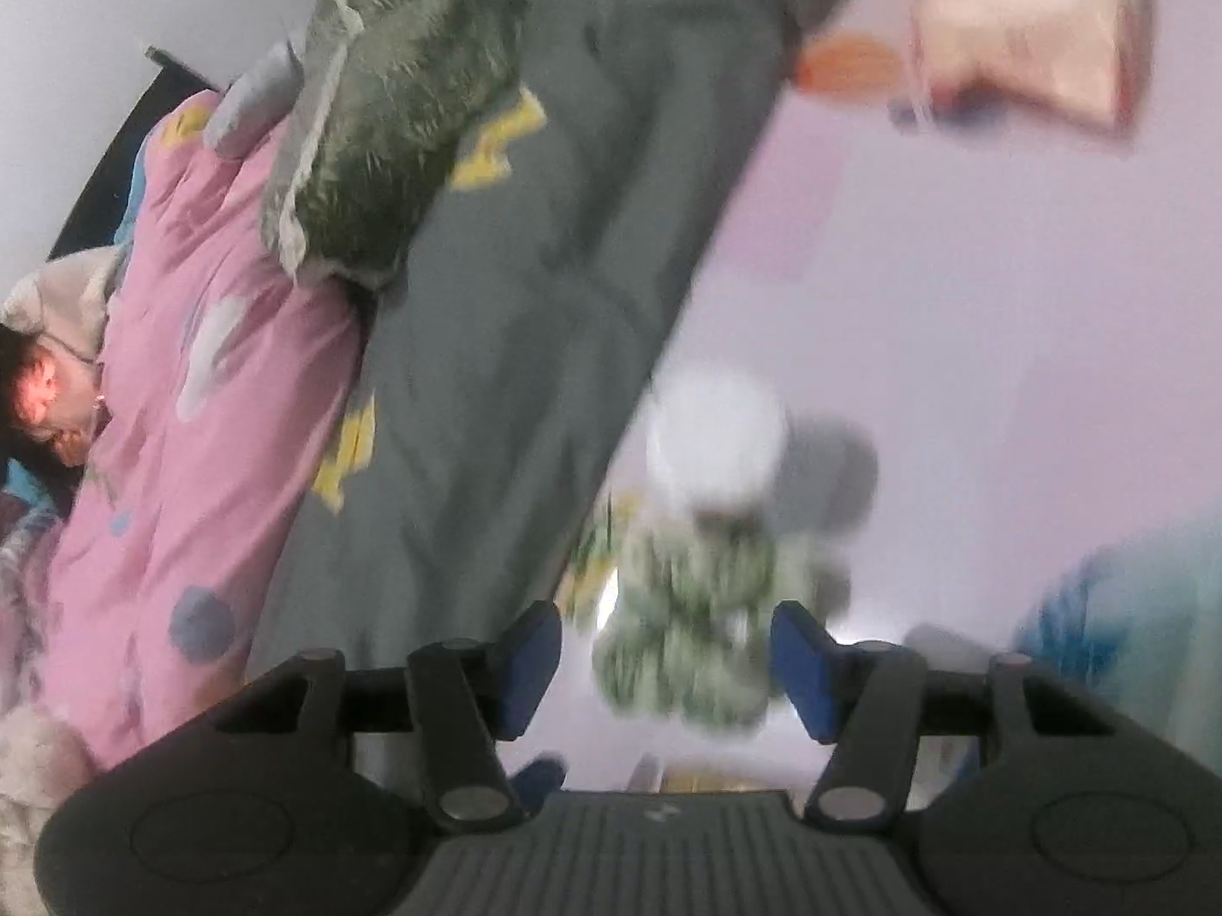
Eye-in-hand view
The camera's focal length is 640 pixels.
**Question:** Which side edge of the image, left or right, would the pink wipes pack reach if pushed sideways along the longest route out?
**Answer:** Left.

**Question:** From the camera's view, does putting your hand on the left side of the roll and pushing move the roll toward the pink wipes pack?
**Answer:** Yes.

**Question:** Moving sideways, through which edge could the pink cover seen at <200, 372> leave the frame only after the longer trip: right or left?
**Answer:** Right.

